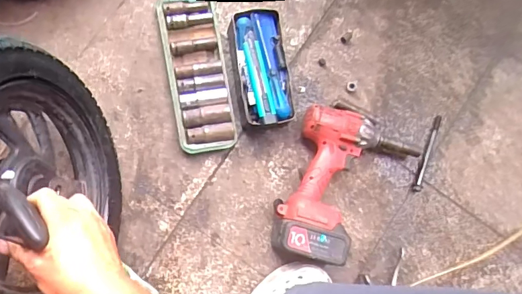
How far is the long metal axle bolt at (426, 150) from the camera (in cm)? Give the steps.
Opposite edges: (441, 115), (414, 192)
Real size parallel to the image plane: about 14.4 cm
Size in pixels = sqrt((441 - 414)^2 + (192 - 115)^2) = 82 px
Focal length: about 440 px
Depth = focal length * real size / size in pixels = 440 * 14.4 / 82 = 77.3 cm
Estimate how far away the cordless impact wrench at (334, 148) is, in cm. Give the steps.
Opposite edges: (370, 119), (282, 256)
Real size parallel to the image plane: about 26.7 cm
Size in pixels = sqrt((370 - 282)^2 + (256 - 119)^2) = 163 px
Depth = focal length * real size / size in pixels = 440 * 26.7 / 163 = 72.1 cm
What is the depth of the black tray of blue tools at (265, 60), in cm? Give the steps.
Opposite edges: (249, 10), (271, 125)
Real size parallel to the image plane: about 19.9 cm
Size in pixels = sqrt((271 - 249)^2 + (125 - 10)^2) = 117 px
Depth = focal length * real size / size in pixels = 440 * 19.9 / 117 = 74.8 cm
